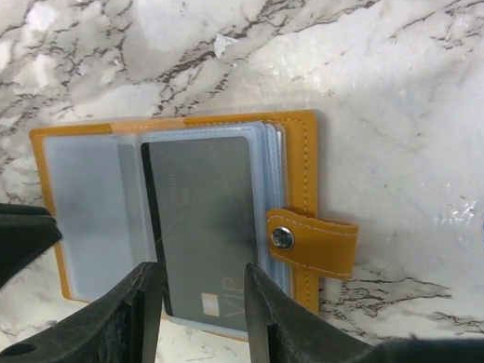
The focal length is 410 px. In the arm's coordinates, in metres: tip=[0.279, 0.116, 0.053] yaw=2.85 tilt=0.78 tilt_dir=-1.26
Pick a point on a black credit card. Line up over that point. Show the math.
Black credit card: pixel (197, 170)
Where the gripper would land: (235, 249)
Offset right in the image: about -0.016 m
Offset up in the image: about 0.034 m
Image right, in the arm's axes = (cos(yaw), sin(yaw)) = (cos(2.85), sin(2.85)) = (-0.958, 0.287)
Image up, in the arm's axes = (-sin(yaw), cos(yaw)) = (-0.287, -0.958)
Move = offset right * image right + offset up * image up = -0.016 * (-0.958, 0.287) + 0.034 * (-0.287, -0.958) = (0.006, -0.037) m
Goal = tip + move = (0.279, 0.116) + (0.006, -0.037) = (0.285, 0.079) m
Distance to move = sqrt(0.006^2 + (-0.037)^2) = 0.037 m
Lined up already (within 0.02 m)? 0.037 >= 0.02, so no
